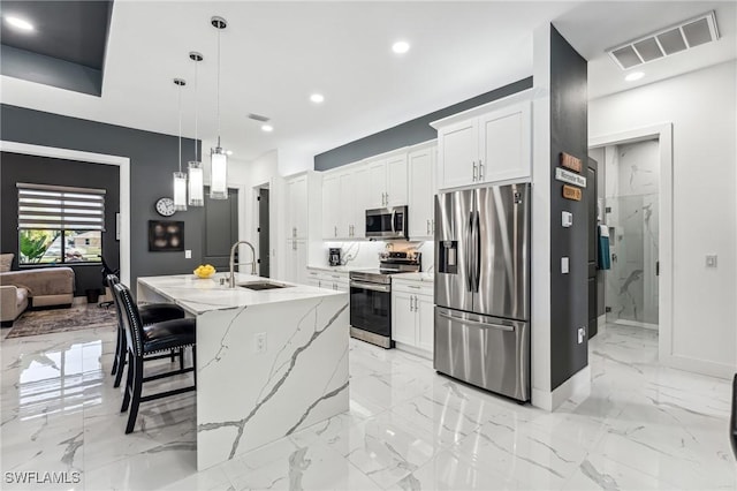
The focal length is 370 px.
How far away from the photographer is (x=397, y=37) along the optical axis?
2916mm

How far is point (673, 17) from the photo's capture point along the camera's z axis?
2611 mm

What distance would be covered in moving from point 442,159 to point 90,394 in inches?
142

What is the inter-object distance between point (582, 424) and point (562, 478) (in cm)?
75

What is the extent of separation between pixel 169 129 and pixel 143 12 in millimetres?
2929

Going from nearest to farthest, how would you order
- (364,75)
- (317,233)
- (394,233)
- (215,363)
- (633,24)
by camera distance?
(215,363) < (633,24) < (364,75) < (394,233) < (317,233)

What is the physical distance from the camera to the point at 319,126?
201 inches

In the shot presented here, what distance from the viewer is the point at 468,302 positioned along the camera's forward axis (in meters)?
3.12

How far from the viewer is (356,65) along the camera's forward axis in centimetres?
337

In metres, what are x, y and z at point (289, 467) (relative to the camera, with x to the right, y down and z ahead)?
(-0.44, 1.23, 2.02)

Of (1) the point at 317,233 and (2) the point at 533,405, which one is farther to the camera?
(1) the point at 317,233

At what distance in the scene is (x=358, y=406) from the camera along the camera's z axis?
2.78 metres

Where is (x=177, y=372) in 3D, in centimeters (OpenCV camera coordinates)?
(-139, 93, 266)

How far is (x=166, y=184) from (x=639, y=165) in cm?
714

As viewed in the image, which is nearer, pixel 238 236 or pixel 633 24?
pixel 633 24

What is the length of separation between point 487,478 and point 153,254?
531 centimetres

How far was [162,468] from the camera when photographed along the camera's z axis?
6.57 feet

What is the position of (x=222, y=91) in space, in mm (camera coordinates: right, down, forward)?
(-1565, -1651, 3924)

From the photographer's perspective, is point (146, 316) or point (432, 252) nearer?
point (146, 316)

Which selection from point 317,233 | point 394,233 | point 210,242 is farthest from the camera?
point 210,242

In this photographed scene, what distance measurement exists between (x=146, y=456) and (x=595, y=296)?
5219mm

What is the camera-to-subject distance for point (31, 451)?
85.1 inches

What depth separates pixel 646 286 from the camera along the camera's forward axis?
5520mm
